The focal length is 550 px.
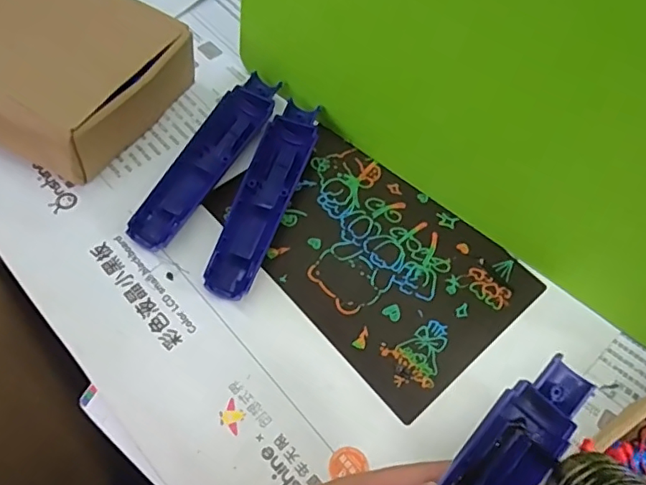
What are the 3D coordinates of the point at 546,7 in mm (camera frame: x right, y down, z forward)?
(164, -173, 402)

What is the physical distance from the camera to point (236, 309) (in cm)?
36.1

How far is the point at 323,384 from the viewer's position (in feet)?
1.128

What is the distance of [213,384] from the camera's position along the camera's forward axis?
33.5cm

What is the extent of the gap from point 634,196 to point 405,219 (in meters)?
0.176

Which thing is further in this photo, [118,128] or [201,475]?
[118,128]

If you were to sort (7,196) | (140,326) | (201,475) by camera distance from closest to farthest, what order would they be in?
(201,475) → (140,326) → (7,196)

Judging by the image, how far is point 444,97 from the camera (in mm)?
415

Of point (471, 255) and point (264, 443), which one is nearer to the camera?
point (264, 443)

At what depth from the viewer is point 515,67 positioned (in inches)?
16.29

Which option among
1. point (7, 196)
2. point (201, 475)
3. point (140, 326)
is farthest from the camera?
point (7, 196)

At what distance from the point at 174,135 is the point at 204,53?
0.298 ft

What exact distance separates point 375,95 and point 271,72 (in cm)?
8.7

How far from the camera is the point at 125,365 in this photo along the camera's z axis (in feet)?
1.116

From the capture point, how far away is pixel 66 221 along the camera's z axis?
382 millimetres

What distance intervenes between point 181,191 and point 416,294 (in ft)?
0.594

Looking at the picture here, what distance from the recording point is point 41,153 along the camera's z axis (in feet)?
1.278

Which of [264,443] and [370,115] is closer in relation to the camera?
[264,443]

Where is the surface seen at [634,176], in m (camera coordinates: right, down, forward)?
(0.235, -0.050, 0.414)

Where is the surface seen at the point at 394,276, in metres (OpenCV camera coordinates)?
(0.050, 0.024, 0.384)

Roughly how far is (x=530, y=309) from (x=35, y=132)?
368 millimetres

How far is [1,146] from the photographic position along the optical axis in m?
0.388

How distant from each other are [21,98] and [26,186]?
0.060m
